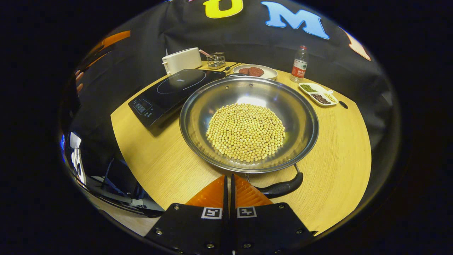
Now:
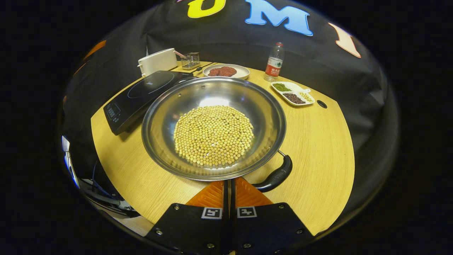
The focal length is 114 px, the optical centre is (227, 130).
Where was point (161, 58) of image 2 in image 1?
[186, 57]
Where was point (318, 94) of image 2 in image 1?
[339, 95]
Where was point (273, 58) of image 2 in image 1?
[298, 60]
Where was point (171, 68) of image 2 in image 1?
[197, 67]
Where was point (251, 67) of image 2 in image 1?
[276, 68]
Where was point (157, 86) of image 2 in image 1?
[189, 83]
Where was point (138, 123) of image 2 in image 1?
[173, 118]
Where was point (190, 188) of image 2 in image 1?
hidden
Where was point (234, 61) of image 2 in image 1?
[258, 62]
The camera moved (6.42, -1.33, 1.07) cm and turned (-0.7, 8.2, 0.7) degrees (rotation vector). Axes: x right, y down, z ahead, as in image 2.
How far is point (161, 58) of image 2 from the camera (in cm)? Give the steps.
In image 1: (186, 57)
Lens distortion: too large to triangulate
Estimated depth: about 41.5 cm
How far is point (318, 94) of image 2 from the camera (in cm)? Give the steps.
In image 1: (339, 95)
Lens distortion: too large to triangulate
Estimated depth: about 41.2 cm
